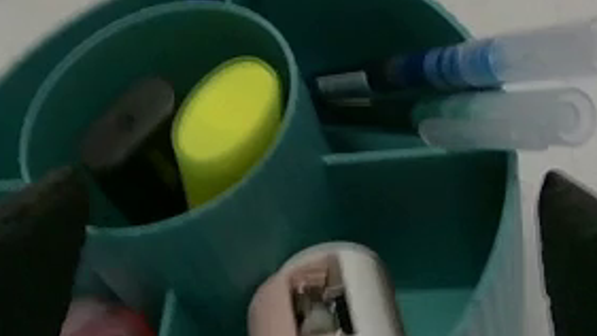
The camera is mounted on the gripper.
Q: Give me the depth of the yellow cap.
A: 0.158 metres
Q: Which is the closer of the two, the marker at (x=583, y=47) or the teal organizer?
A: The marker
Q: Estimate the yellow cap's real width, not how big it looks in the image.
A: 0.018 metres
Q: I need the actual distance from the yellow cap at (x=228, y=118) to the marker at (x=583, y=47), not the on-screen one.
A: 0.069 metres
